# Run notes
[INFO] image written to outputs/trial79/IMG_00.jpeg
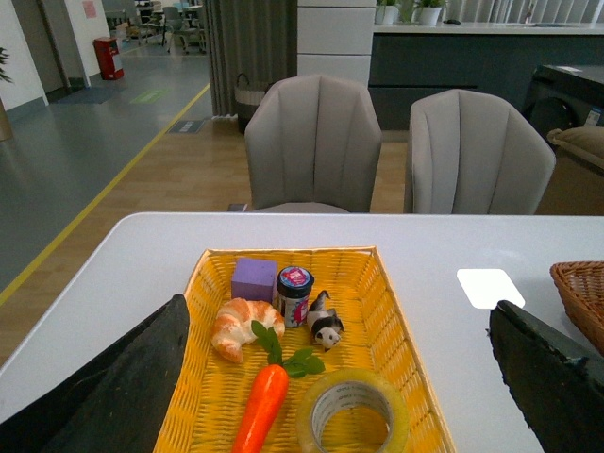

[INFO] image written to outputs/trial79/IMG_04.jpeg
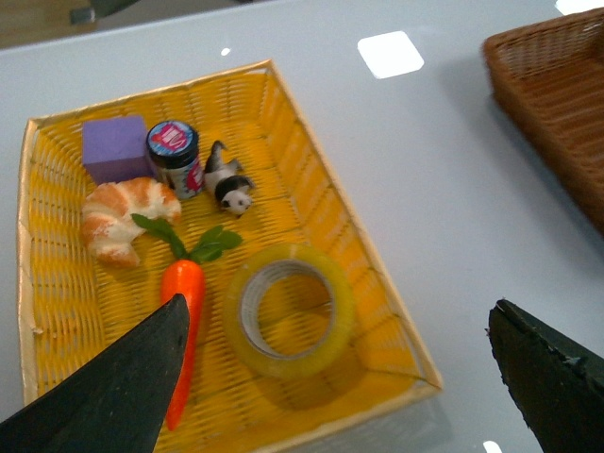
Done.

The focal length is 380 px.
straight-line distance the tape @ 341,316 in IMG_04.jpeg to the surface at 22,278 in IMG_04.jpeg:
26.2cm
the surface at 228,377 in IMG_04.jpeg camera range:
33.4cm
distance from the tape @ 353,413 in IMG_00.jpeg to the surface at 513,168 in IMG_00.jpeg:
96.7cm
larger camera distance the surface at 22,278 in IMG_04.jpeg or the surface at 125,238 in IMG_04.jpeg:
The surface at 125,238 in IMG_04.jpeg
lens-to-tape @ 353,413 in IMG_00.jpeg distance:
42.7cm
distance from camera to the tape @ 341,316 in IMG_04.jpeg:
29.5cm
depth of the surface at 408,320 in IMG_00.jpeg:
56.5cm
